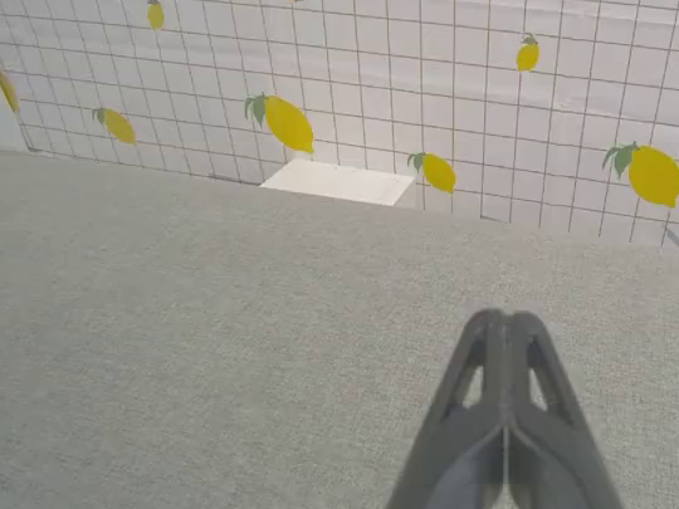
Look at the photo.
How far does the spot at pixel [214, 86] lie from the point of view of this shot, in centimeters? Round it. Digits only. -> 110
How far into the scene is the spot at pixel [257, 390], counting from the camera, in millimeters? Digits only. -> 320
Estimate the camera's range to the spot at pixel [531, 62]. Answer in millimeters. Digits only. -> 849
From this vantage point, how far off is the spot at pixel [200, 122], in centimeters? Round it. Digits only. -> 115
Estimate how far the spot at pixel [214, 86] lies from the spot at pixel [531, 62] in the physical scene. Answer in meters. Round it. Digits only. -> 0.53
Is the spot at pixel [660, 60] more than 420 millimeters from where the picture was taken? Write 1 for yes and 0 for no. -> 1
